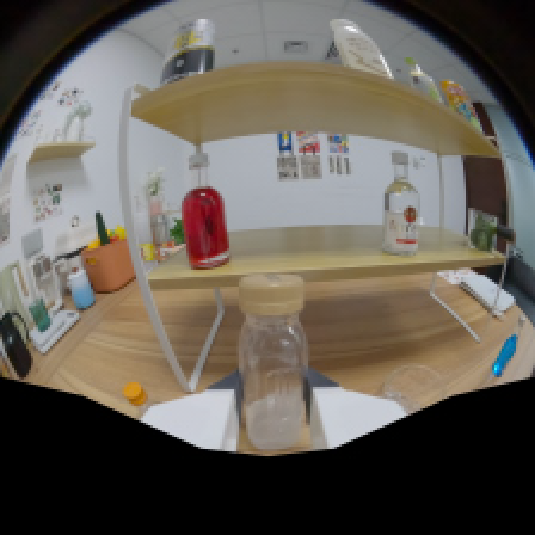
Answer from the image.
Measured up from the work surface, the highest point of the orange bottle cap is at 98 millimeters.
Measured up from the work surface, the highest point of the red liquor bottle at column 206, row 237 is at 251 millimeters.
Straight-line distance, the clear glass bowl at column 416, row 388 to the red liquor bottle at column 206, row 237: 244 millimeters.
